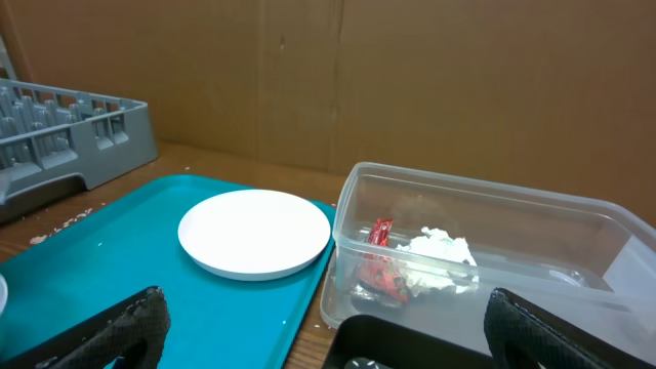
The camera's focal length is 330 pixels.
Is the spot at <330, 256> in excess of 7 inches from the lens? Yes.
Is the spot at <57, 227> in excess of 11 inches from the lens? Yes.
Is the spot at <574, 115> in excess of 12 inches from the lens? Yes.
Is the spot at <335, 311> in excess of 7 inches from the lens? Yes.
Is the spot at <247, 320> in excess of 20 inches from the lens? No.
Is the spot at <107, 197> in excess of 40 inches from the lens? No.
